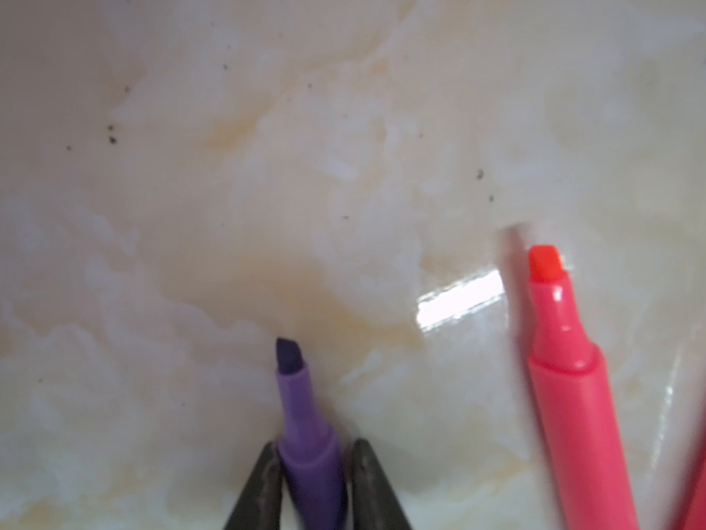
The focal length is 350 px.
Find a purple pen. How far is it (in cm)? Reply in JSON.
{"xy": [308, 442], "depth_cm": 8.1}
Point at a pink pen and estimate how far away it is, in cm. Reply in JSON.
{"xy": [568, 369], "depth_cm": 7.4}
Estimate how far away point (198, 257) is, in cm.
8.2
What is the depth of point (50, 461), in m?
0.097
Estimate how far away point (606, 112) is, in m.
0.072
